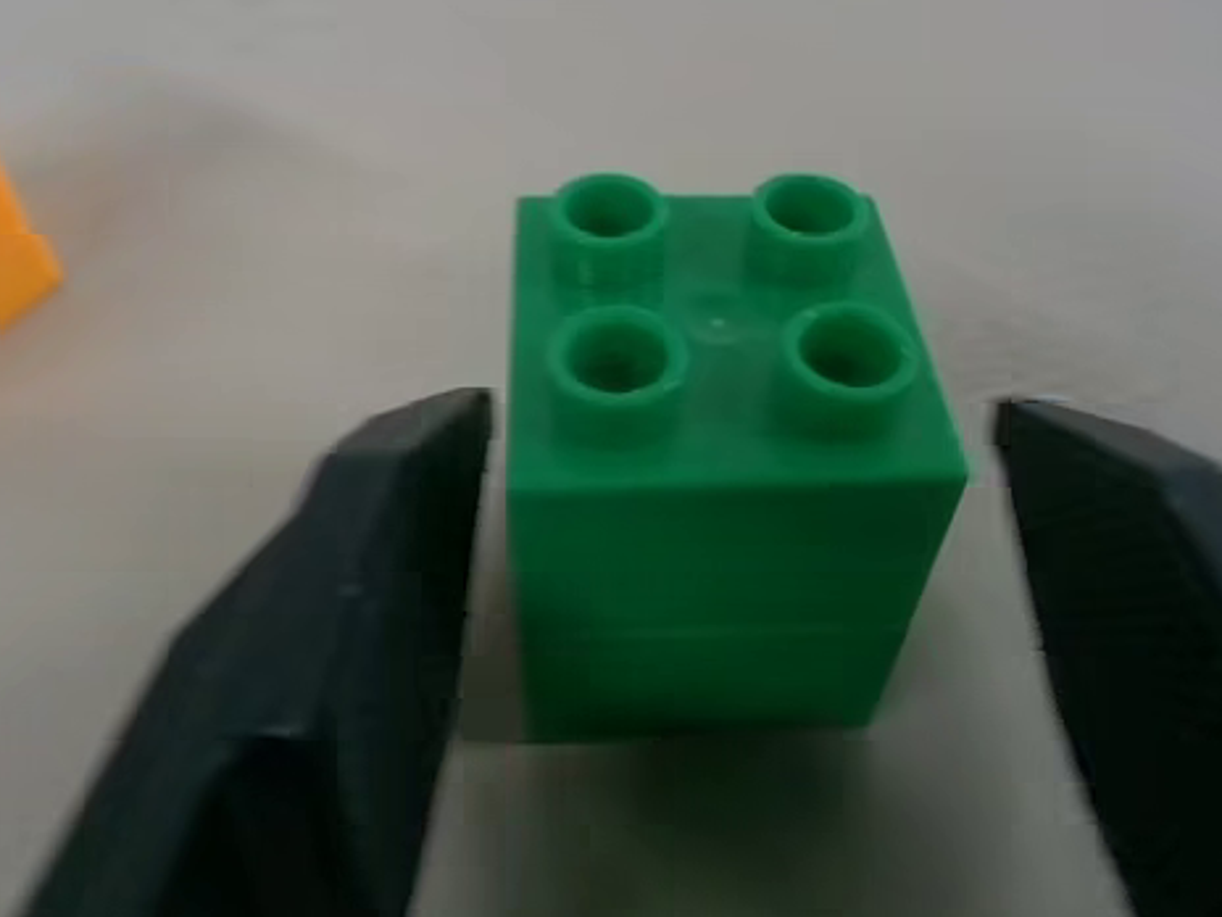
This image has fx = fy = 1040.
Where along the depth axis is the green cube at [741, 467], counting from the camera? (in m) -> The green cube at [741, 467] sits about 0.075 meters away.
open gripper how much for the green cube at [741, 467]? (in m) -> About 0.033 meters.
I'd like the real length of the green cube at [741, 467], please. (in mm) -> Roughly 50 millimeters at its longest.
